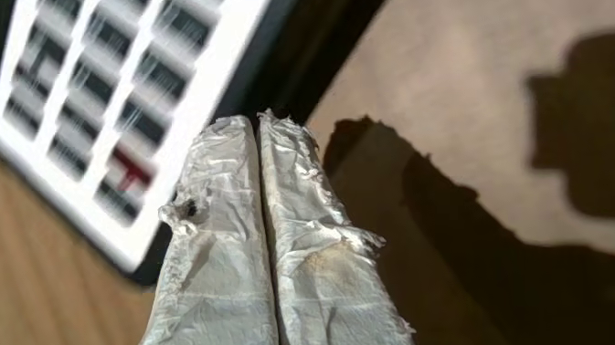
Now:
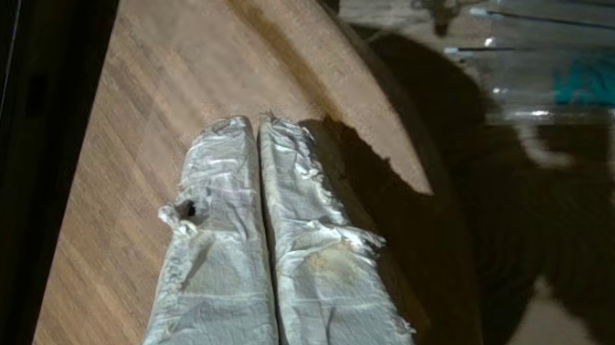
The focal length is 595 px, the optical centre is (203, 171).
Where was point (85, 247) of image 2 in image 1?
out of view
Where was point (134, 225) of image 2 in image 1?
out of view
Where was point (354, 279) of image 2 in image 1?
on the gripper
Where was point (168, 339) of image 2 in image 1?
on the gripper
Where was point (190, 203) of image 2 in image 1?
on the gripper
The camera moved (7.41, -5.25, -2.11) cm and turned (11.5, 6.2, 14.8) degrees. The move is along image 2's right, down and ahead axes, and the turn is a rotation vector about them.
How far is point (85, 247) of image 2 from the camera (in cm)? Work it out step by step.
In image 1: out of view, so can't triangulate
Depth by eye ≈ 18.5 cm
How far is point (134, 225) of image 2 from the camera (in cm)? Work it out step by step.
In image 1: out of view, so can't triangulate
Depth by eye ≈ 17.7 cm
